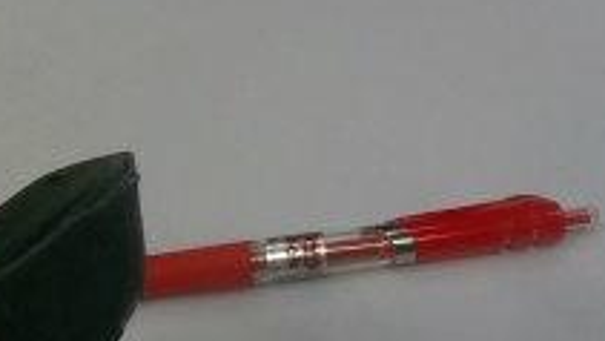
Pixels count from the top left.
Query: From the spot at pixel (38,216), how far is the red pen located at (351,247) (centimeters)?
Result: 10.6
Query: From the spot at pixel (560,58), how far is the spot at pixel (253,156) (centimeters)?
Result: 12.3
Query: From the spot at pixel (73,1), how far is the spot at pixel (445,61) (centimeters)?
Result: 16.8
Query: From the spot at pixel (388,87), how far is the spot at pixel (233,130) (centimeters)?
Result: 5.8
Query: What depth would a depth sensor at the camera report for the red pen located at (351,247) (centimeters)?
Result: 16.9
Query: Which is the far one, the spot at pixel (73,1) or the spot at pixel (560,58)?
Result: spot at pixel (73,1)
